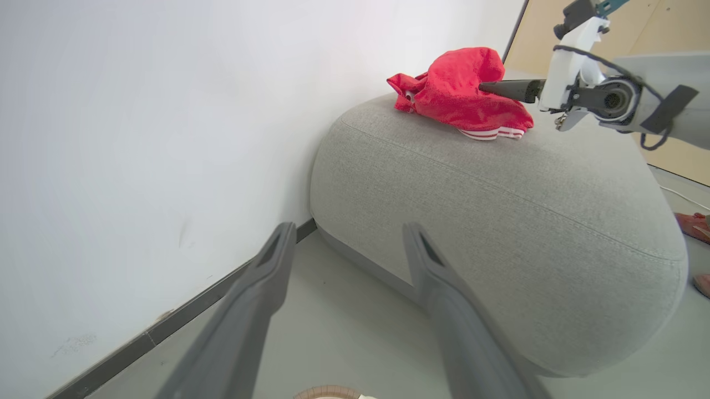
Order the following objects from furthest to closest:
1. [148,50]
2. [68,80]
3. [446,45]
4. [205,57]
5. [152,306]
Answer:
[446,45], [152,306], [205,57], [148,50], [68,80]

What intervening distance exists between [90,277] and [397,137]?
1.499 feet

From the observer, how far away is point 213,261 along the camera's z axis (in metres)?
0.492

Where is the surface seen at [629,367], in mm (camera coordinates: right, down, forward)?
(561, 357, 519)

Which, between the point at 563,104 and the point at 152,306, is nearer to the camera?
the point at 563,104

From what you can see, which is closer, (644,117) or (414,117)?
(644,117)

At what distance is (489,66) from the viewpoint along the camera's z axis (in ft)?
1.324

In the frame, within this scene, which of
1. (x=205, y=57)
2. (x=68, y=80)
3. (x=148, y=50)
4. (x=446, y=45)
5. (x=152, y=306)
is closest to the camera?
(x=68, y=80)

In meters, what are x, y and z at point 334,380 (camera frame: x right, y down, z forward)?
(-0.035, 0.314, 0.449)

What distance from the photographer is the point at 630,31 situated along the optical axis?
133.8 cm

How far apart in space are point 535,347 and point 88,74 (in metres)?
0.631

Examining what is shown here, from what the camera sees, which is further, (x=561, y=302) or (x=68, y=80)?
(x=561, y=302)

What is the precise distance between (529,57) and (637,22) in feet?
1.691

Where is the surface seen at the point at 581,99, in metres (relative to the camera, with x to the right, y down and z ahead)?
(0.274, -0.114, 0.321)

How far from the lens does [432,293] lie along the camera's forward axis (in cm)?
7.7

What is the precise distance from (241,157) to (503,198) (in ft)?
1.283

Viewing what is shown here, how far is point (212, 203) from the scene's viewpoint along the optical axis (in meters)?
0.433

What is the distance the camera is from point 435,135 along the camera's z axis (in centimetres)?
41.7

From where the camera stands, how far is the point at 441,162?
1.290ft

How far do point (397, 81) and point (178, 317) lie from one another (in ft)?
1.869

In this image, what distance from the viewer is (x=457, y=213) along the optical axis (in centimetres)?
38.3

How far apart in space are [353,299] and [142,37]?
0.537 metres

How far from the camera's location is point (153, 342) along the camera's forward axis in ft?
1.470
